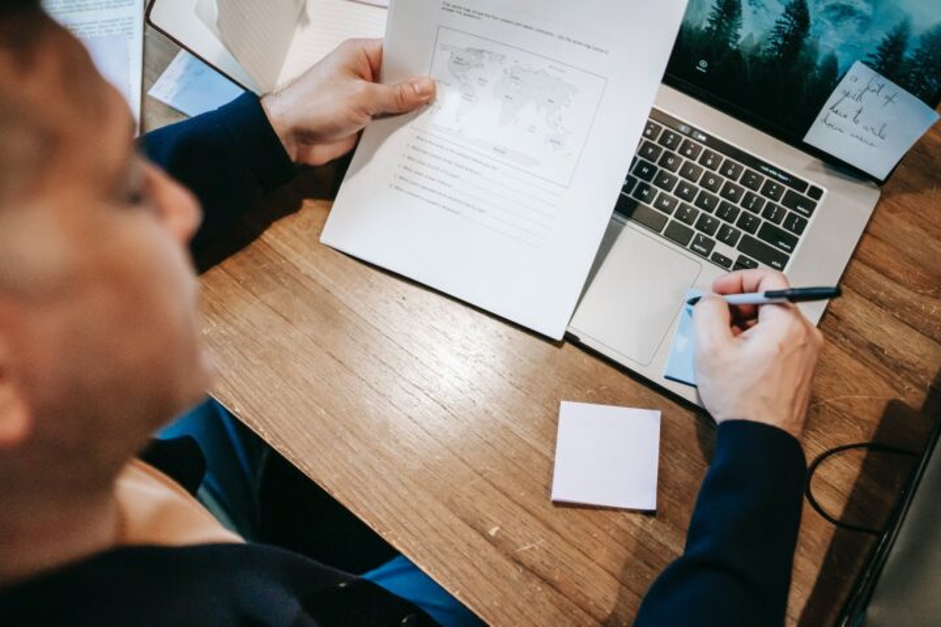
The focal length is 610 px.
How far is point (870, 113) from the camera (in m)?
0.60
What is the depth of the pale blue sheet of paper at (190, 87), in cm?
74.0
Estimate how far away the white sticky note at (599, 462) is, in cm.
59.7
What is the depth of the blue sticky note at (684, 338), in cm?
62.1
